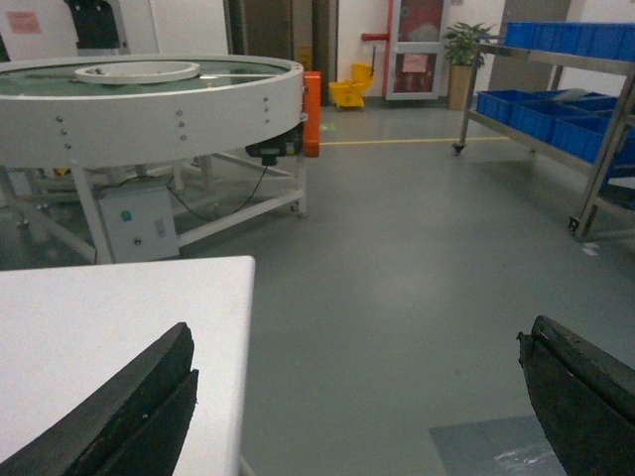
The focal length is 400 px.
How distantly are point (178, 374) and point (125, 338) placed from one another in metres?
0.430

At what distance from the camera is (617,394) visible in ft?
0.242

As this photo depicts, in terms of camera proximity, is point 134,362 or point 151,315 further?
point 151,315

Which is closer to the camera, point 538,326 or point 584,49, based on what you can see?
point 538,326

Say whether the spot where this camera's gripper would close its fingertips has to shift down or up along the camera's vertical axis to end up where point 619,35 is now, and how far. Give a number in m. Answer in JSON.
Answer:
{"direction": "up", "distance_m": 1.067}

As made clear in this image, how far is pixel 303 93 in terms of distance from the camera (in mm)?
2023

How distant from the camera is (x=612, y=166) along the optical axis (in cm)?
204.3

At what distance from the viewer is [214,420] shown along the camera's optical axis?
1.199 ft

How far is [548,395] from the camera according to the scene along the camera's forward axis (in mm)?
93

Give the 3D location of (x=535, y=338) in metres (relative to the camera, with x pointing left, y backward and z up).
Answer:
(-0.052, -0.099, -0.023)

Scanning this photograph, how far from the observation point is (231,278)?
56.4cm

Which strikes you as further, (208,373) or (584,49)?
(584,49)

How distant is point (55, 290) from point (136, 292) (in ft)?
0.373

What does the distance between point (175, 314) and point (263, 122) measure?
1.353 meters

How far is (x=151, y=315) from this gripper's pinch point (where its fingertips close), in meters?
0.460

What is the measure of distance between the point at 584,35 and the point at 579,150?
0.613 m

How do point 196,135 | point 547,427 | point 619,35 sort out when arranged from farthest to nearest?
point 619,35
point 196,135
point 547,427

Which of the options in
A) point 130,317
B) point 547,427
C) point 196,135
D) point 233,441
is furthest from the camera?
point 196,135

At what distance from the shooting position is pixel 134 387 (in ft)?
0.246

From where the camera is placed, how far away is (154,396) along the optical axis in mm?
80

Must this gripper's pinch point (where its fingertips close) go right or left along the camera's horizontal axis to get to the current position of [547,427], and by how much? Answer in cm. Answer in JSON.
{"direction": "right", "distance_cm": 4.3}

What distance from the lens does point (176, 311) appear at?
1.650 feet

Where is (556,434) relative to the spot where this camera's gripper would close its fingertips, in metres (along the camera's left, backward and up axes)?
(-0.043, 0.010, -0.020)

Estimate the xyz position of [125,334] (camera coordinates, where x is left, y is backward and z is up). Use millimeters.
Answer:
(235, -469, -103)

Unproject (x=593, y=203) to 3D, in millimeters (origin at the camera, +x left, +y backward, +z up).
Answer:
(-1422, -2127, 231)

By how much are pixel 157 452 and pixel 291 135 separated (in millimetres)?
2068

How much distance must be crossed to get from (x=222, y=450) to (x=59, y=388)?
0.194m
